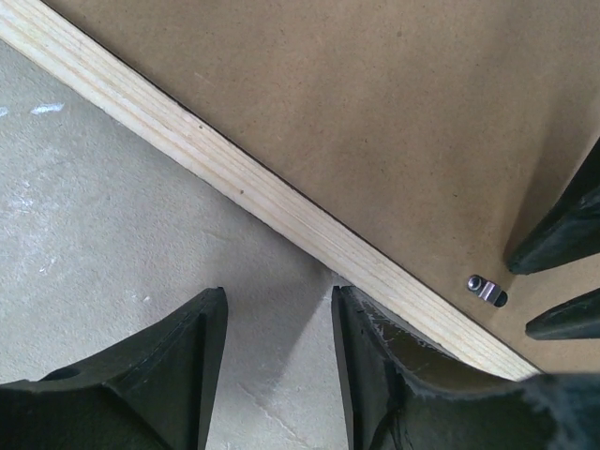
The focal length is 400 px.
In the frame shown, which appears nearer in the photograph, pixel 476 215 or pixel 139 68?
pixel 139 68

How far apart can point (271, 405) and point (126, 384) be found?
10.9 centimetres

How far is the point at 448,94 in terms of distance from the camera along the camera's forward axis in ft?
0.480

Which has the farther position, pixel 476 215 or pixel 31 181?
pixel 476 215

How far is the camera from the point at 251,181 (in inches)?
5.12

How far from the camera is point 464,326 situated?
15.7 centimetres

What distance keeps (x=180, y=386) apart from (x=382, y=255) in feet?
0.270

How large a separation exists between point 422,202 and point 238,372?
0.096 m

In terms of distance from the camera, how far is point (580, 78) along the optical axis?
0.513 ft

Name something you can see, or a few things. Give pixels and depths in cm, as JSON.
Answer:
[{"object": "clip", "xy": [487, 289], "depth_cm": 16.2}]

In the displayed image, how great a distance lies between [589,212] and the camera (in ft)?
0.393

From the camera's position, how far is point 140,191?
137mm

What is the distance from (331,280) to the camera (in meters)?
0.158

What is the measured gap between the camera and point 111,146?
0.437ft

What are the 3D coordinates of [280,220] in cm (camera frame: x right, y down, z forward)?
(-0.6, -0.1, 13.3)

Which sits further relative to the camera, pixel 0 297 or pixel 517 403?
pixel 0 297

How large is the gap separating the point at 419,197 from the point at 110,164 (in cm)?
10.9

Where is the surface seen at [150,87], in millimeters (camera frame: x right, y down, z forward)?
(-44, -41, 120)
